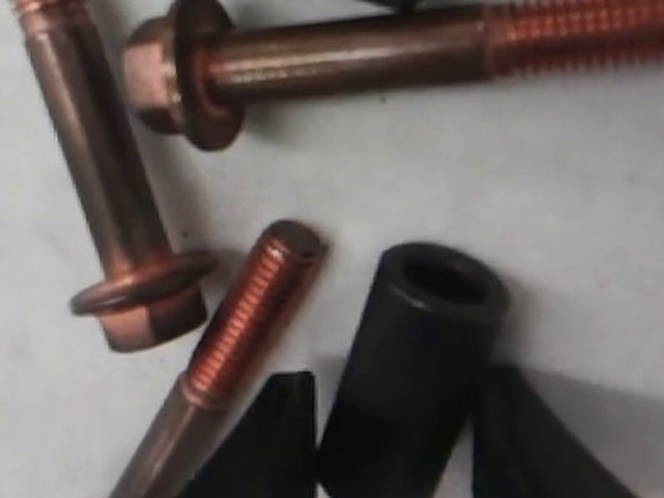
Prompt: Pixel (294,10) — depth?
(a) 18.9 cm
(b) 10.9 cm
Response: b

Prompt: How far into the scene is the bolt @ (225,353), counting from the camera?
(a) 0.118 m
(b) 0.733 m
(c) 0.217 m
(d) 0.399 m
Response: a

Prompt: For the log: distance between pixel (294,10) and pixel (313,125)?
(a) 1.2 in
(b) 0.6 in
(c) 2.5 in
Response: b

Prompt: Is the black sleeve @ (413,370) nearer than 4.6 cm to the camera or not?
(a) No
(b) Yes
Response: a

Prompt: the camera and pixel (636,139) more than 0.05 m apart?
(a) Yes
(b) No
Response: a

